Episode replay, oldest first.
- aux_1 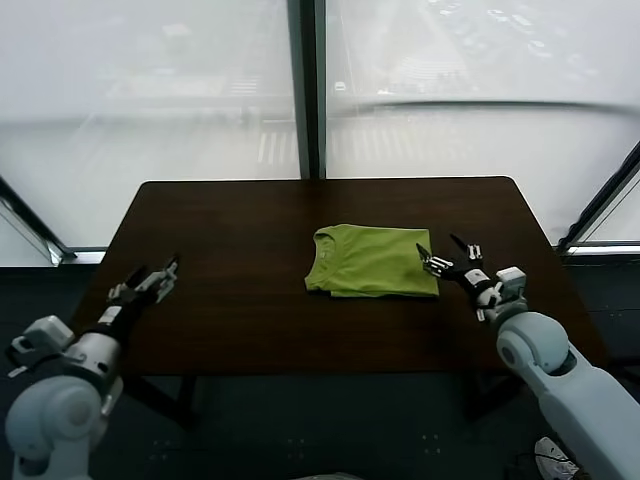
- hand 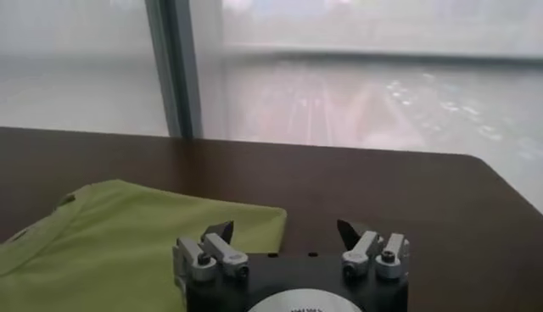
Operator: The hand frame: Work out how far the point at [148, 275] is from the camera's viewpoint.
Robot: The point at [148, 275] sits about 27.9 cm away.
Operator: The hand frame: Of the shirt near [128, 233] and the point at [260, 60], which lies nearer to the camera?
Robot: The shirt near [128, 233] is nearer.
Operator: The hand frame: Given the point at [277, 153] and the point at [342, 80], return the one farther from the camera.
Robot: The point at [342, 80] sits farther back.
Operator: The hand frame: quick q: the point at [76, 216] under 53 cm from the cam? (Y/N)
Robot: Y
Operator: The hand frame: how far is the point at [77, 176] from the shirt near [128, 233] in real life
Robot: roughly 20.5 cm
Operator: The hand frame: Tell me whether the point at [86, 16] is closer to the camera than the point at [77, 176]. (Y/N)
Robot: N
